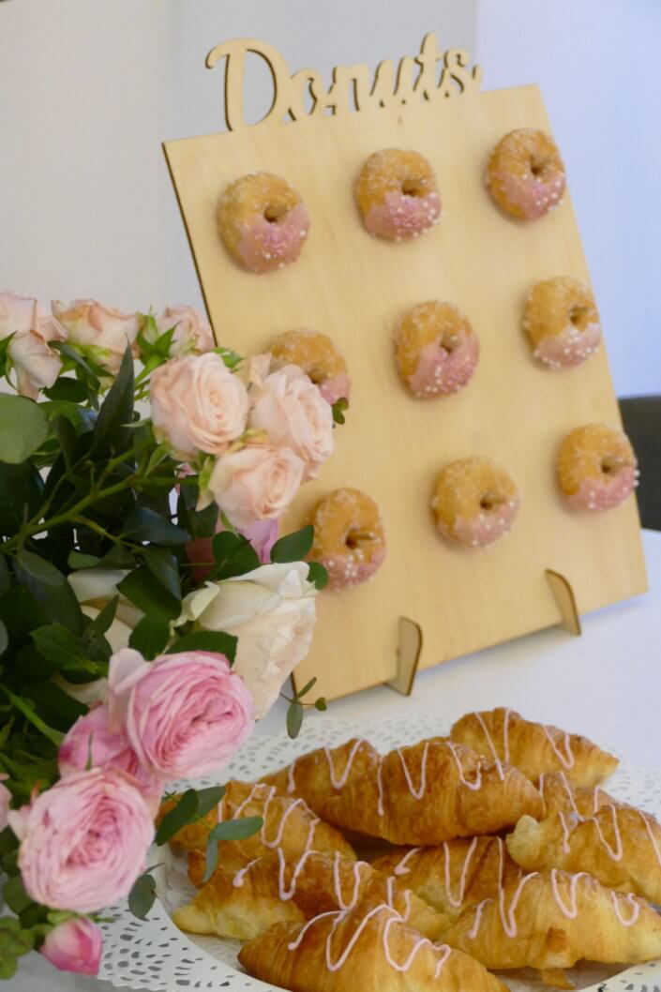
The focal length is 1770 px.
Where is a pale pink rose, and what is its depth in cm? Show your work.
Pixel: (83, 841)
Endpoints: (37, 902), (131, 779)
Size in pixels = √((131 - 37)² + (902 - 779)²) = 155 px
Physical size ≈ 5.9 cm
Depth = focal length × physical size / size in pixels = 1770 × 5.9 / 155 = 67.4 cm
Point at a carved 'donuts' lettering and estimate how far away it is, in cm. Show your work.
Pixel: (343, 82)
Endpoints: (224, 85), (480, 78)
Size in pixels = √((480 - 224)² + (85 - 78)²) = 256 px
Physical size ≈ 17.5 cm
Depth = focal length × physical size / size in pixels = 1770 × 17.5 / 256 = 121.0 cm
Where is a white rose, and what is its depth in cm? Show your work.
Pixel: (261, 623)
Endpoints: (247, 574), (275, 700)
Size in pixels = √((275 - 247)² + (700 - 574)²) = 129 px
Physical size ≈ 5.5 cm
Depth = focal length × physical size / size in pixels = 1770 × 5.5 / 129 = 75.5 cm
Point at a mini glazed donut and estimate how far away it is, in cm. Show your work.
Pixel: (262, 221)
Endpoints: (244, 175), (280, 267)
Size in pixels = √((280 - 244)² + (267 - 175)²) = 99 px
Physical size ≈ 6.2 cm
Depth = focal length × physical size / size in pixels = 1770 × 6.2 / 99 = 110.8 cm
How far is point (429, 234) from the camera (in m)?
1.229
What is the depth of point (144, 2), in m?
1.621
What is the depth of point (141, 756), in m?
0.683
